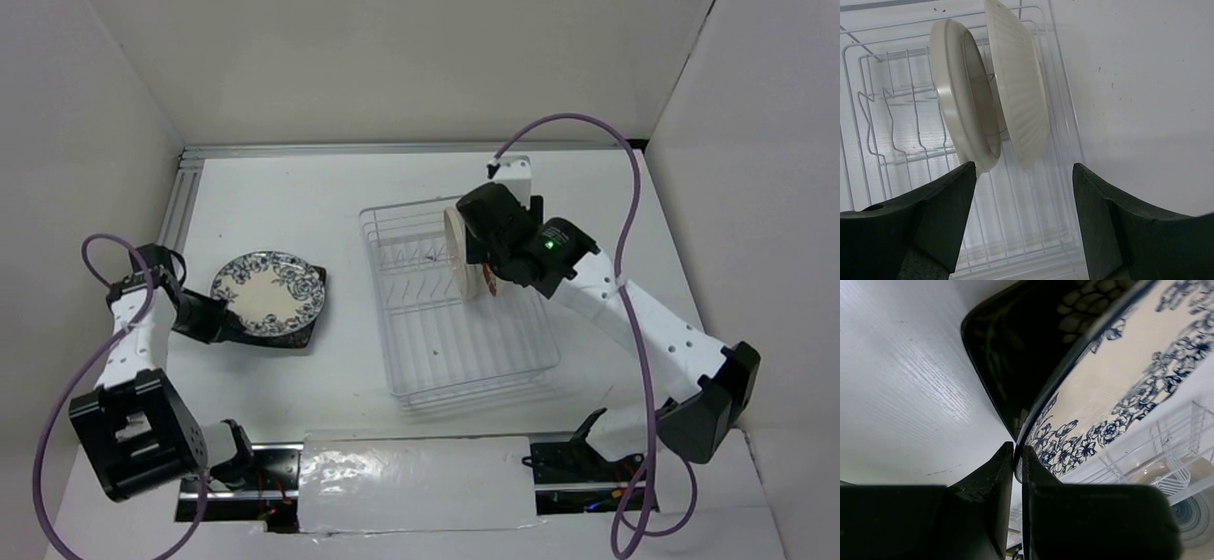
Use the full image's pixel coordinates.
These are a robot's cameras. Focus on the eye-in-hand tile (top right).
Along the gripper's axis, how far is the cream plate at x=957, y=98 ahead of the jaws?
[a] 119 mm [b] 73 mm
b
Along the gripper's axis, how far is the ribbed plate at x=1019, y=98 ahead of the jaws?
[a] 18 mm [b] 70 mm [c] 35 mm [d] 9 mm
b
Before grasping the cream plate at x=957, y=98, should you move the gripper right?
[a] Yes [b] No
b
